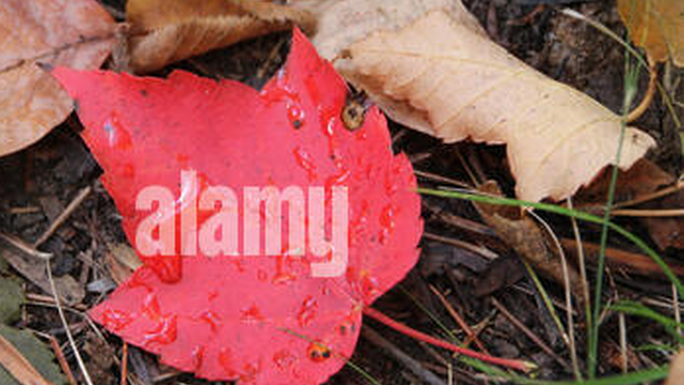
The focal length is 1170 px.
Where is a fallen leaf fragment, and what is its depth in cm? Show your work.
Location: (238, 156)
Endpoints: (160, 81), (341, 364)
Apparent size = √((341 − 160)² + (364 − 81)²) = 336 px
True size ≈ 6.7 cm
Depth = focal length × true size ÷ apparent size = 1170 × 6.7 ÷ 336 = 23.3 cm
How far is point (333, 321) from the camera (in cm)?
23.0
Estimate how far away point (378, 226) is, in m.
0.229
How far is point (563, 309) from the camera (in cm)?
23.9
